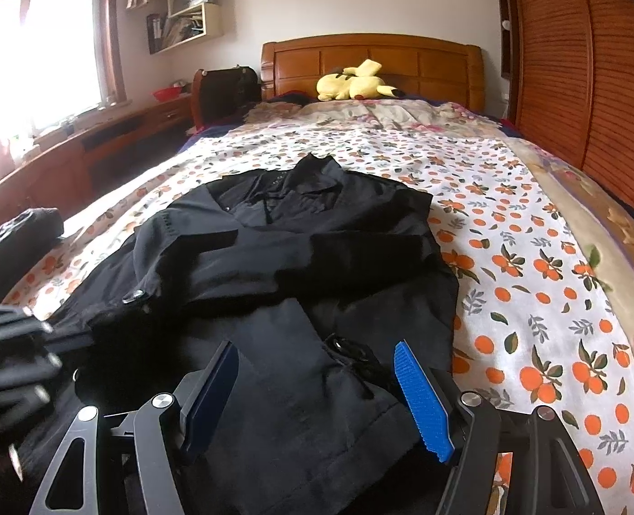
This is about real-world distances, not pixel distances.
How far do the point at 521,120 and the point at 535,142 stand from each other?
229 mm

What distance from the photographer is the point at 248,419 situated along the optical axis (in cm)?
13.6

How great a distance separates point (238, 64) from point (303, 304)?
215.5cm

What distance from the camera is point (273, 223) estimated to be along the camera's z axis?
1.261 ft

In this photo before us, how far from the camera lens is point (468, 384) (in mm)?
175

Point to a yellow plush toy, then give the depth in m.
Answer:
[354,85], 1.372 m

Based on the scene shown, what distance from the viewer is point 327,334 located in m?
0.212

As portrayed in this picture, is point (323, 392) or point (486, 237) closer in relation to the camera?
point (323, 392)

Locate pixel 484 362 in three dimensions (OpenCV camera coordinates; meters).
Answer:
(0.142, 0.087, 0.193)

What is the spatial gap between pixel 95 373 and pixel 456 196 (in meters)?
0.542

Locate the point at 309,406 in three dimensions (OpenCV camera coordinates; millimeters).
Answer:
(-4, 81, 137)

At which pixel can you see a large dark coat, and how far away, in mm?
(300,259), 254 mm

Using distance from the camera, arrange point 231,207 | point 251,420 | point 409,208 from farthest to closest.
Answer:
point 231,207
point 409,208
point 251,420

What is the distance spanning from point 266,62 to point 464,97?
52.32 inches

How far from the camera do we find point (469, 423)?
5.8cm

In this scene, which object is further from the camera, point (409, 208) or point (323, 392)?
point (409, 208)

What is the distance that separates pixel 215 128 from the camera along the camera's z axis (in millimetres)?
1160

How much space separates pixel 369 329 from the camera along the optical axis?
0.704ft

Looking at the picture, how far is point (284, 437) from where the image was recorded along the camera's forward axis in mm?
125
